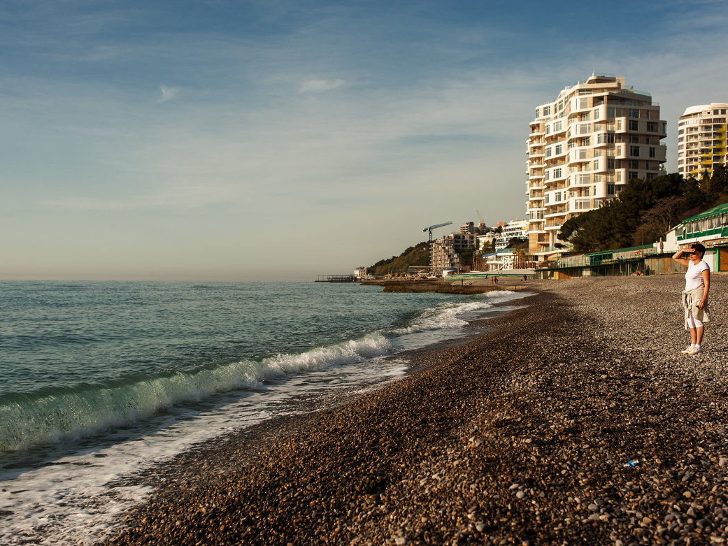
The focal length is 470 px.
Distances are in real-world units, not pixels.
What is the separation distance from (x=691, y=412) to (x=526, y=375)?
3608 mm

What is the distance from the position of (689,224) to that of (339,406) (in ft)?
172

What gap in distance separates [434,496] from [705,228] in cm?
5182

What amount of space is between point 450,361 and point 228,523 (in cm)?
915

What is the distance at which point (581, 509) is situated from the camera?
3992mm

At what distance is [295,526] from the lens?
14.9 feet

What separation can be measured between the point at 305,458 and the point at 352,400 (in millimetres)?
3813

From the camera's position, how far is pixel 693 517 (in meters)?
3.70

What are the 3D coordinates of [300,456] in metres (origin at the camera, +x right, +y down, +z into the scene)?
(-0.88, 2.55, 6.54)

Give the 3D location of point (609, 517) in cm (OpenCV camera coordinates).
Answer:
(200, 200, 383)

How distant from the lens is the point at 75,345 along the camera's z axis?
18.9 m

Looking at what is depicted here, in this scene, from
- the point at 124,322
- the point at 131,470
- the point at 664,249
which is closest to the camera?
the point at 131,470

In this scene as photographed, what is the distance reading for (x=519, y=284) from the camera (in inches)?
2907

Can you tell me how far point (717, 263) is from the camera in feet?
134

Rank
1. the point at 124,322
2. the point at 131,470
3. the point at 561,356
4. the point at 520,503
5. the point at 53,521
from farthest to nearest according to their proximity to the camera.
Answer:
the point at 124,322 > the point at 561,356 > the point at 131,470 > the point at 53,521 > the point at 520,503

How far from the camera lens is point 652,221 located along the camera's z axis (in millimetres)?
61583

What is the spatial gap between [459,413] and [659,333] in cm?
936

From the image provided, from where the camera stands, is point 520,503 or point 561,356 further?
point 561,356

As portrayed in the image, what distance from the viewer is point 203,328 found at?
82.5ft

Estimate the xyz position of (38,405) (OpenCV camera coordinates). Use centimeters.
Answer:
(-649, 264, 943)

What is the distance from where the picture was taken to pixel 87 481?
21.7ft

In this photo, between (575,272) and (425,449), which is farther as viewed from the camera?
(575,272)

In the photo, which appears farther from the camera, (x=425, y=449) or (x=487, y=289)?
(x=487, y=289)
